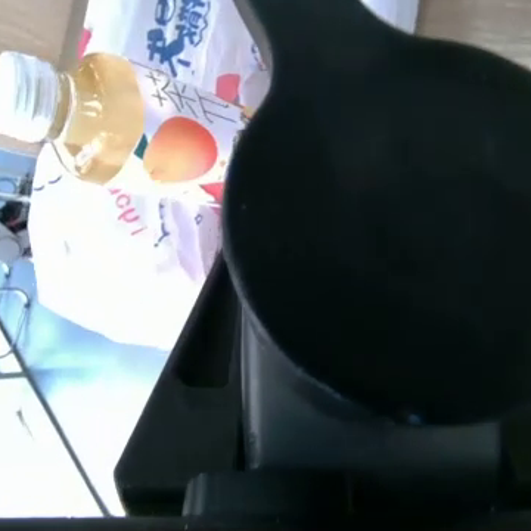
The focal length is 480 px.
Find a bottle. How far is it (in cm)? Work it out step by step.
Pixel: (137, 130)
Opposite edges: (88, 180), (131, 62)
Span in the image = sqrt((131 - 88)^2 + (180 - 62)^2) = 126 px
True span ≈ 6.6 cm
Depth = focal length * true span / span in the image = 480 * 6.6 / 126 = 25.1 cm
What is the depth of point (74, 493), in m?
2.225
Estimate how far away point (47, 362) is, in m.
2.567
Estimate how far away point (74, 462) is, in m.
2.261
